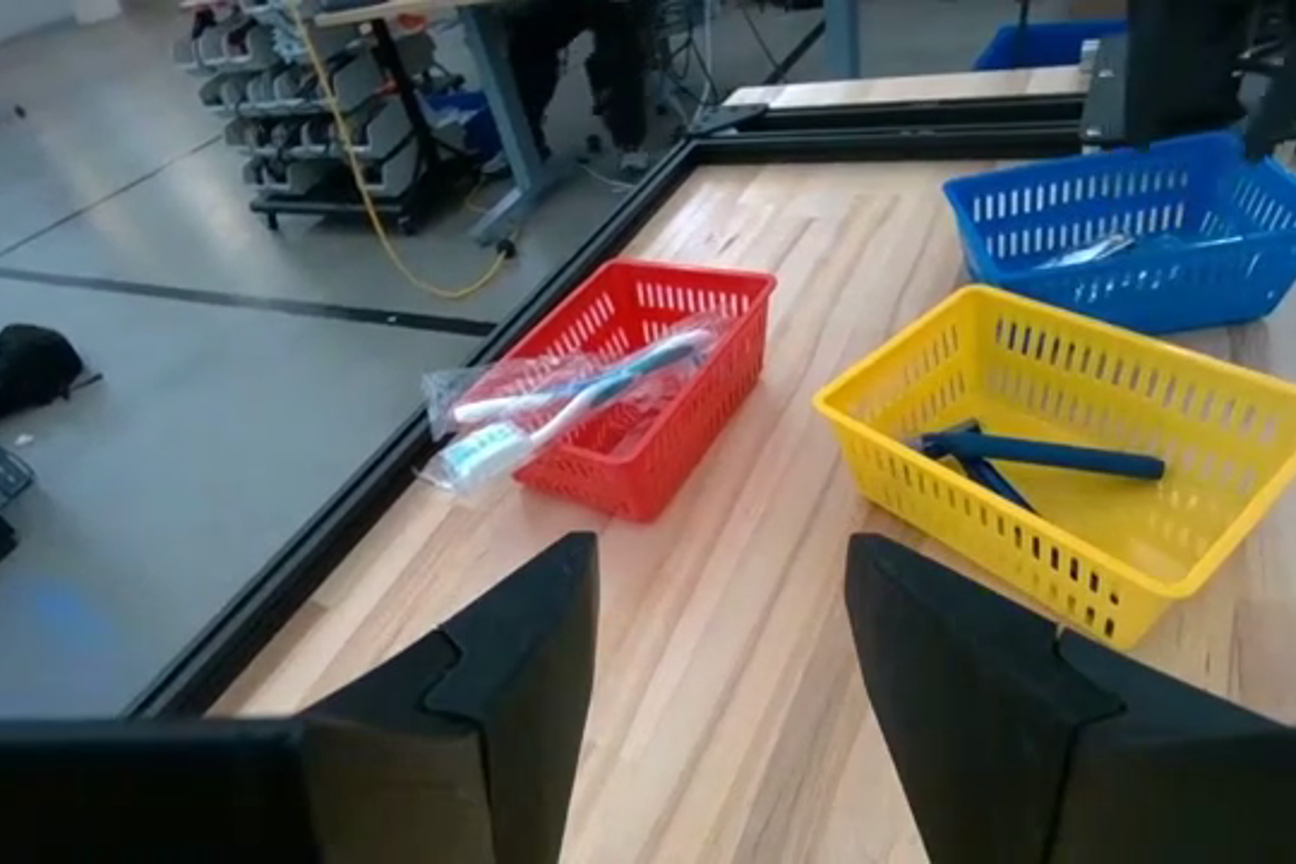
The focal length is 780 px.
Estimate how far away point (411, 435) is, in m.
0.45
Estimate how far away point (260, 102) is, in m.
2.87
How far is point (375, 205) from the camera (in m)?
2.86
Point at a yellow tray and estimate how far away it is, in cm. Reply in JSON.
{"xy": [1004, 361], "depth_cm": 36.5}
